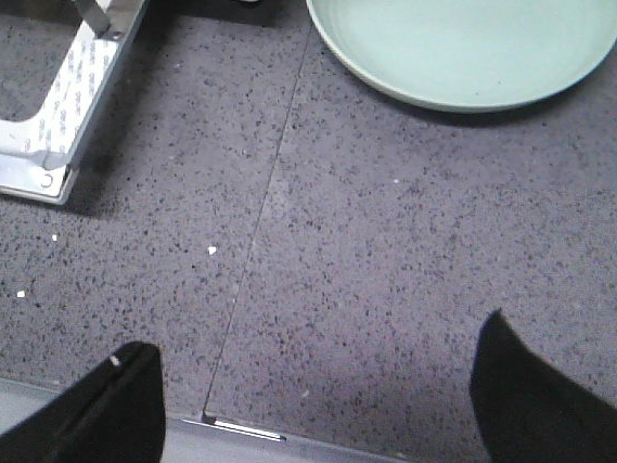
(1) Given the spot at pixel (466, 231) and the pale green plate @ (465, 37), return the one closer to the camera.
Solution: spot at pixel (466, 231)
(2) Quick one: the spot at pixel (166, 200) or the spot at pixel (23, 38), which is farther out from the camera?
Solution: spot at pixel (23, 38)
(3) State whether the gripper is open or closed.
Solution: The gripper is open, with its two dark fingers set wide apart.
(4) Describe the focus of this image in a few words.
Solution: Surface fairly sharp, nearest dark shapes blurry.
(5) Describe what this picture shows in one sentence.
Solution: A speckled dark grey surface is seen from above, with part of a pale green round dish at the top, a silver metal object at the upper left, and two dark gripper fingers at the bottom corners.
